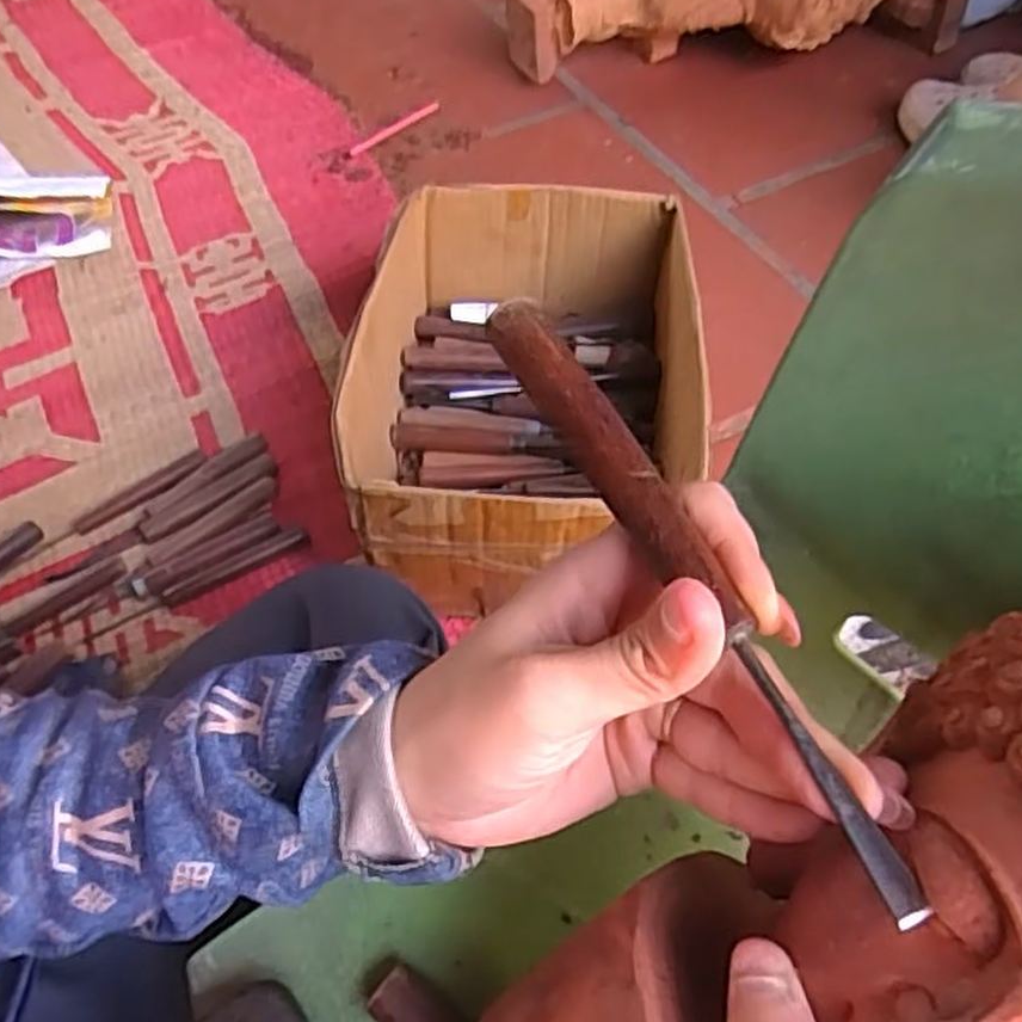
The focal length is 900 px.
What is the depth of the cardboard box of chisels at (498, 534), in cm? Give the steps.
Opposite edges: (487, 184), (487, 613)
True size ≈ 34.1 cm
Size in pixels = 613 - 184 = 429 px
Distance = focal length × true size / size in pixels = 900 × 34.1 / 429 = 71.5 cm
